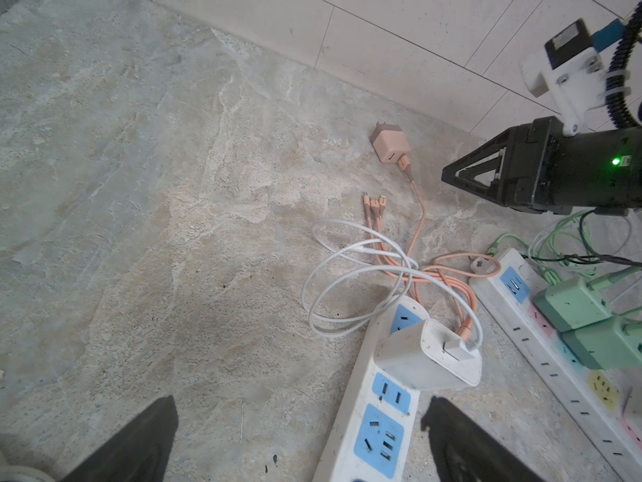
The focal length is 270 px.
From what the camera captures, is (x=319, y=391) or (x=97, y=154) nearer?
(x=319, y=391)

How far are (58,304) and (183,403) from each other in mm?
115

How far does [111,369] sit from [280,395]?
125mm

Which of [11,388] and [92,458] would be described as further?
[11,388]

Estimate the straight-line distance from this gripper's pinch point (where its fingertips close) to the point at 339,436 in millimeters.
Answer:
131

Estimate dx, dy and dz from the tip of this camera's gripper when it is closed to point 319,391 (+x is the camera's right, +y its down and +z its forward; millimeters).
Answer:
(6, 63, 132)

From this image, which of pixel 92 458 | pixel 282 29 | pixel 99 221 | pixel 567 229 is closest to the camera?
pixel 92 458

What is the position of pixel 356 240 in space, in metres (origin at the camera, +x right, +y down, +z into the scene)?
(0.039, 0.001, 0.316)

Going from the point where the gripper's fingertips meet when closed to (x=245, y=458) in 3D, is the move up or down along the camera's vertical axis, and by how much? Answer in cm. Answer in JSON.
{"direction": "down", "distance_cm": 9.0}

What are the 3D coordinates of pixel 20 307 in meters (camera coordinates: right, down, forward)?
(-0.213, 0.043, 0.174)

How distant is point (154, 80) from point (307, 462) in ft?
1.336

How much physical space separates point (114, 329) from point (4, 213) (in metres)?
0.127

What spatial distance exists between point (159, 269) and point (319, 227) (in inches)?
6.48

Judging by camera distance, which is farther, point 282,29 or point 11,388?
point 282,29

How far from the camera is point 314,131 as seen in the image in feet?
1.253

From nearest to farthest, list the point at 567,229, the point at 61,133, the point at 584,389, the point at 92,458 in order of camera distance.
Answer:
the point at 92,458, the point at 61,133, the point at 584,389, the point at 567,229

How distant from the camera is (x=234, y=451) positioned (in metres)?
0.182

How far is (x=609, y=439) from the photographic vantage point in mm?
287

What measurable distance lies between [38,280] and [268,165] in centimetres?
22.9

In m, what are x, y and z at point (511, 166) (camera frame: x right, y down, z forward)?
(0.173, -0.063, 0.264)

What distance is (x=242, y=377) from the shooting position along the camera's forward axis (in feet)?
0.677

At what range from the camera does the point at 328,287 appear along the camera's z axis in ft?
0.883

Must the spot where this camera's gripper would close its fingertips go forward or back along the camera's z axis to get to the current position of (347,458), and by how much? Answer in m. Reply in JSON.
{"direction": "forward", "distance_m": 0.091}

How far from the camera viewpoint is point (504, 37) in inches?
18.06

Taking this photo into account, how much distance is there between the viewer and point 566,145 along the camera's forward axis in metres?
0.247

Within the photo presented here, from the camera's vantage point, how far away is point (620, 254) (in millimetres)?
533

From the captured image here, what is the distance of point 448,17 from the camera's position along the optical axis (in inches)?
17.23
